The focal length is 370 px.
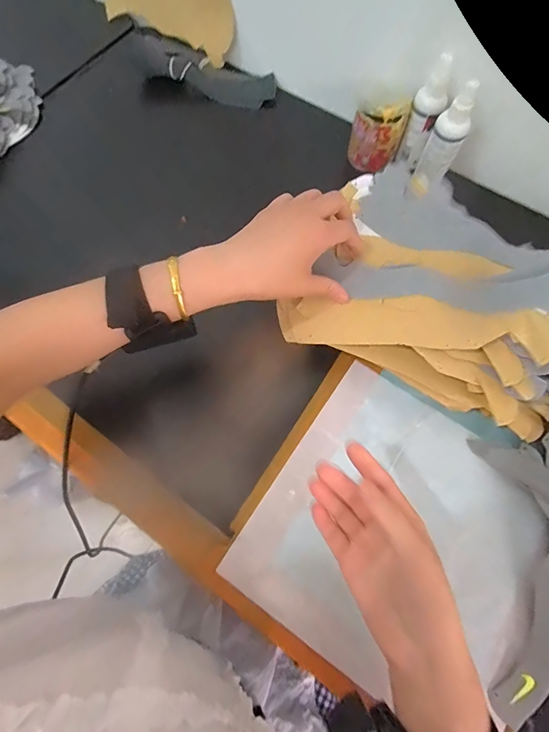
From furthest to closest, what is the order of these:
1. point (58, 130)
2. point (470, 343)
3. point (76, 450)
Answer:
point (58, 130) > point (76, 450) > point (470, 343)

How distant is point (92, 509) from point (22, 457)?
0.803ft

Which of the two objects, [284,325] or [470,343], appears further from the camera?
[284,325]

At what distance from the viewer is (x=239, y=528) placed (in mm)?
361

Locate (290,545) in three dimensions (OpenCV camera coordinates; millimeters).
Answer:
(16, 174, 358)

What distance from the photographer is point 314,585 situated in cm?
34.9

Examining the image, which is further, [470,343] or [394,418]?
[394,418]

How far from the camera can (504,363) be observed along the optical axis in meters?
0.346

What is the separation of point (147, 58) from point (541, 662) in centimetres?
87.9

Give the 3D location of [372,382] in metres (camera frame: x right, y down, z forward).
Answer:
(0.109, 0.018, 0.411)

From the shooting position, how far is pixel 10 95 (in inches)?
21.36

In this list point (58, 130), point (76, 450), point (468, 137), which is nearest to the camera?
point (76, 450)

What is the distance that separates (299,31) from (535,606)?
1.784 meters

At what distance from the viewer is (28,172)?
551 millimetres

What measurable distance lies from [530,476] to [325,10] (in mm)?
1729

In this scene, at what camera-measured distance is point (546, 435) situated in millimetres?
375

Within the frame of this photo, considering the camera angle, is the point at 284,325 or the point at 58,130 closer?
the point at 284,325

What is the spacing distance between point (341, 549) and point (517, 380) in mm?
220

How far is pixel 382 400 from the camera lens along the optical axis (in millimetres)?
405

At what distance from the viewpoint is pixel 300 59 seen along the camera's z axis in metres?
1.477

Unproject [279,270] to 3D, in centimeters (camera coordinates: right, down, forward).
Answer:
(0.4, -7.8, 30.3)

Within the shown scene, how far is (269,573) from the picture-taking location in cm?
35.2

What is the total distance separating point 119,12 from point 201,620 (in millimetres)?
905
